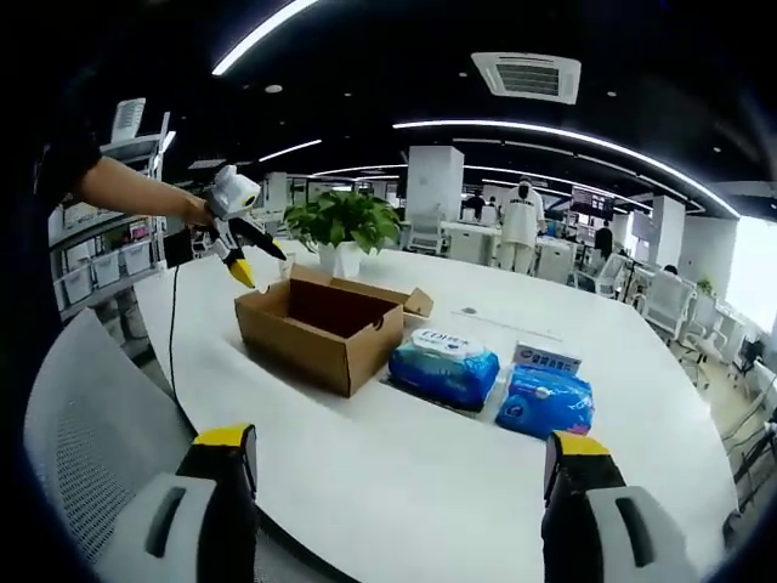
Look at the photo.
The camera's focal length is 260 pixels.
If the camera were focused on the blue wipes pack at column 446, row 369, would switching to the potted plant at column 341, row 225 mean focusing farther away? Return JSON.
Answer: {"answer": "yes"}
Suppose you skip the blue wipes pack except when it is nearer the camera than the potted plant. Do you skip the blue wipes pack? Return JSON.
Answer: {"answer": "no"}
